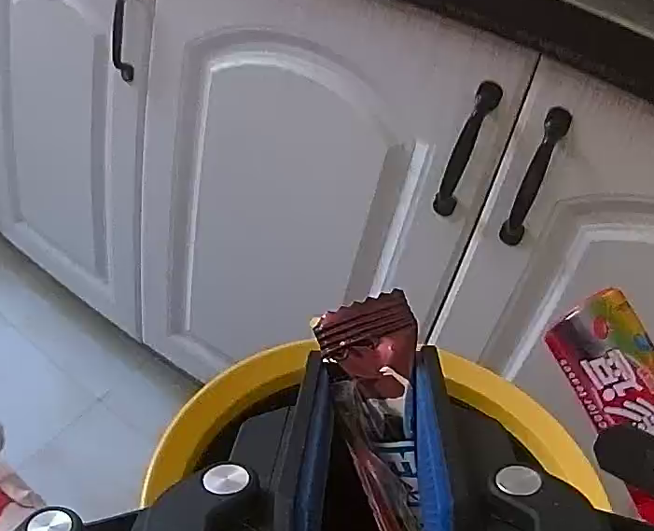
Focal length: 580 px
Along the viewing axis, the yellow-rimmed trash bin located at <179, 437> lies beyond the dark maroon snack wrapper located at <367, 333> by 18 cm.
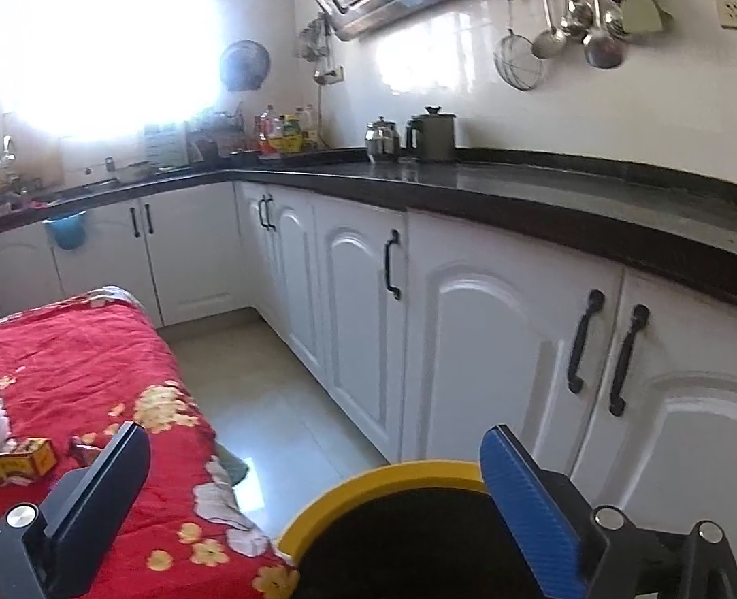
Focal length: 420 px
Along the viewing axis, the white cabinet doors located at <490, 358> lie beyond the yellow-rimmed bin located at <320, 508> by 25 cm.
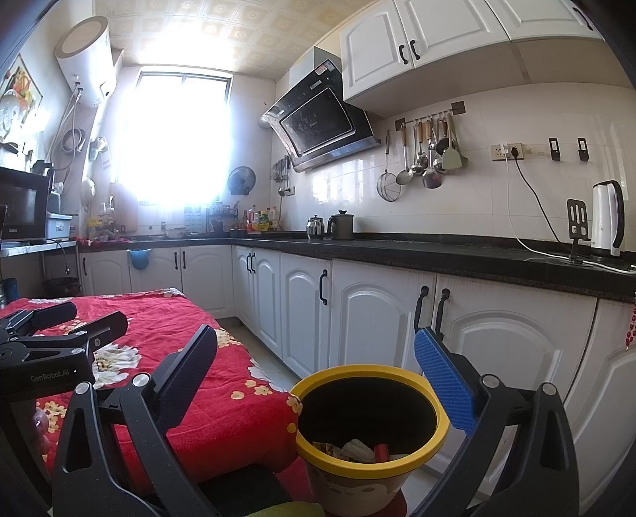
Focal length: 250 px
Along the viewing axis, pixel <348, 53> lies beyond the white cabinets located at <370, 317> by 28 cm.
